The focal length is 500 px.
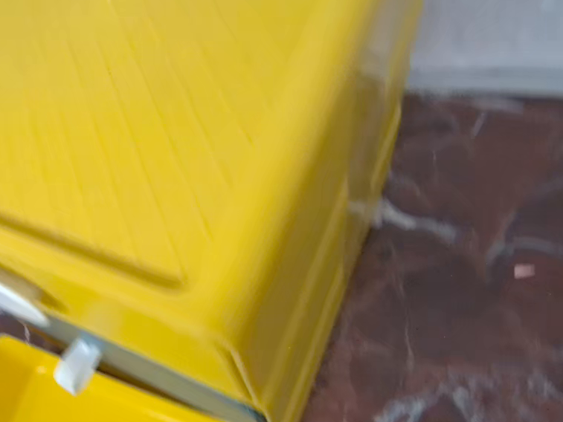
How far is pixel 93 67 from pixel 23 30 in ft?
0.13

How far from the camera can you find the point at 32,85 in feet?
0.54

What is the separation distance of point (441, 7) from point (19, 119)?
0.35 metres

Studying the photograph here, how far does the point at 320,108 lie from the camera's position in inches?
5.81

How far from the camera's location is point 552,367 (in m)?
0.33

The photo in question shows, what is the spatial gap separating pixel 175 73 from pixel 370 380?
0.777 feet

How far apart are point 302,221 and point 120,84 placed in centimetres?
7.1

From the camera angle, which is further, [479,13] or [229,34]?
[479,13]

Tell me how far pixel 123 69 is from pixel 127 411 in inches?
9.33

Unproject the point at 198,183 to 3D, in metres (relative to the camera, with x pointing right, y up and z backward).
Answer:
(-0.024, 0.007, -0.140)

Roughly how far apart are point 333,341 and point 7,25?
0.846 feet

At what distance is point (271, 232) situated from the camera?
0.433 feet

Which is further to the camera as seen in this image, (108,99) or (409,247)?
(409,247)

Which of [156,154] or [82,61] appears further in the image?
[82,61]

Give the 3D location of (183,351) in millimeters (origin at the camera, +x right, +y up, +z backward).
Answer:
(-27, -36, -135)

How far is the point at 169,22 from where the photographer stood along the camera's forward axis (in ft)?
0.56

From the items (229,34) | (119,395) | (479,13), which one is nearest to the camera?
(229,34)

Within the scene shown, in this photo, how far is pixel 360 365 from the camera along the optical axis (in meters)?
0.34

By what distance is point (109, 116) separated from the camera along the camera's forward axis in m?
0.15

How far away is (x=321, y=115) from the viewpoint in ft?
0.48

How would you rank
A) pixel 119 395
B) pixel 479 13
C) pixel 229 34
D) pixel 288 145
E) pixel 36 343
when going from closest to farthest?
pixel 288 145, pixel 229 34, pixel 119 395, pixel 36 343, pixel 479 13

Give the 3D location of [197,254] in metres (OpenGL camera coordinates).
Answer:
(-0.022, -0.011, -0.129)

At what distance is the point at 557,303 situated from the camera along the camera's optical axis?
0.35 metres
